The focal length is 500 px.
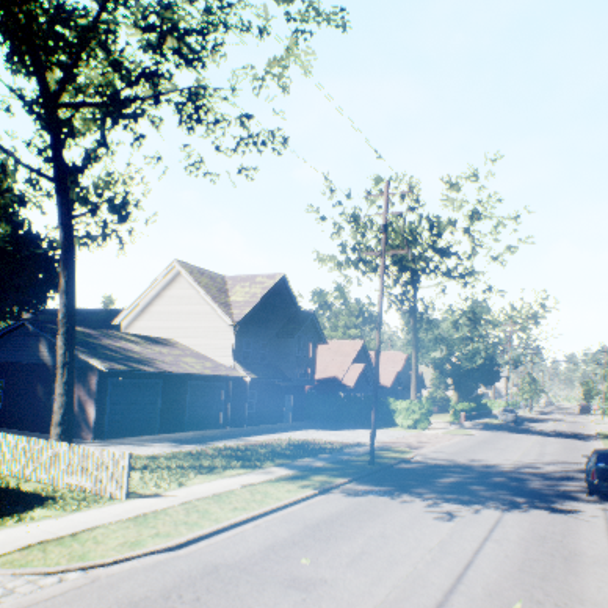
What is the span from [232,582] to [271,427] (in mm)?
27332

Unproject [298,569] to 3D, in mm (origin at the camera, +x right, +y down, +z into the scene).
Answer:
(-93, 4936, 8803)

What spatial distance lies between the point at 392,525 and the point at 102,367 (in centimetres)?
1662

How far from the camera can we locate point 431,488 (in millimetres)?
16497

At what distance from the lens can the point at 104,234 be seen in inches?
813

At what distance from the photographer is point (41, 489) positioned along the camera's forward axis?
45.0 feet

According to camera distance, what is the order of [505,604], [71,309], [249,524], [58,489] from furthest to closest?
1. [71,309]
2. [58,489]
3. [249,524]
4. [505,604]

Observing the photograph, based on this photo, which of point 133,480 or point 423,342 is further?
point 423,342

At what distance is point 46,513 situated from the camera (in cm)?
1190

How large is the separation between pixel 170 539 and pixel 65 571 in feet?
6.86

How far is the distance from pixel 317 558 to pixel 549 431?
137 feet

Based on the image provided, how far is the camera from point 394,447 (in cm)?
2629

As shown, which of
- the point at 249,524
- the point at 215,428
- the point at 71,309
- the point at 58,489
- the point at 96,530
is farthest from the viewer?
the point at 215,428

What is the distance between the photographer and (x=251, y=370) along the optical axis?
33844 millimetres

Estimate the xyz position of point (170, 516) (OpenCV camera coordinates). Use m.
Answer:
(-3.14, 5.06, 11.63)

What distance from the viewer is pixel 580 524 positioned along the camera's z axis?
12.6 meters

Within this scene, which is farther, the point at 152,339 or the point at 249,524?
the point at 152,339

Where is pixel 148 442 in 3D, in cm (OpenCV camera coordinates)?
(-748, 685, 2438)

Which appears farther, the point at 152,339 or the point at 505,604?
the point at 152,339

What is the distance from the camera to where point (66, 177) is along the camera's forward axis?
17.3 meters

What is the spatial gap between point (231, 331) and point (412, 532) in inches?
933

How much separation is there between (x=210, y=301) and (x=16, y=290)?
39.4 m

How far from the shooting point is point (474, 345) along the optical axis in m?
59.0
